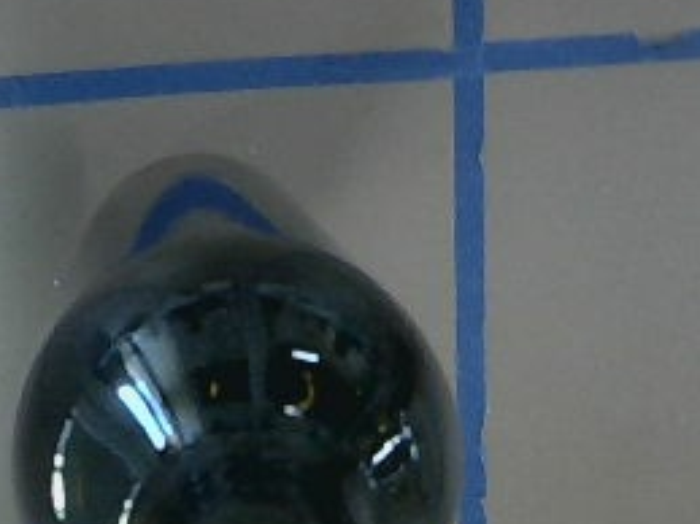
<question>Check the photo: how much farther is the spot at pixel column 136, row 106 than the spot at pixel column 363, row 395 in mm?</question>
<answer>193 mm</answer>
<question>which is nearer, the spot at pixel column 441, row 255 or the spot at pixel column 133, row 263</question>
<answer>The spot at pixel column 133, row 263</answer>
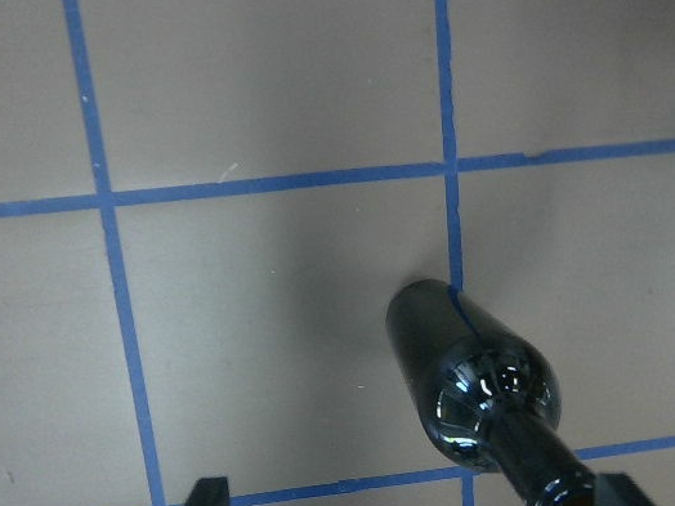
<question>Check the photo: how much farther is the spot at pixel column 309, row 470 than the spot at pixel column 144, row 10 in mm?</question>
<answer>61 mm</answer>
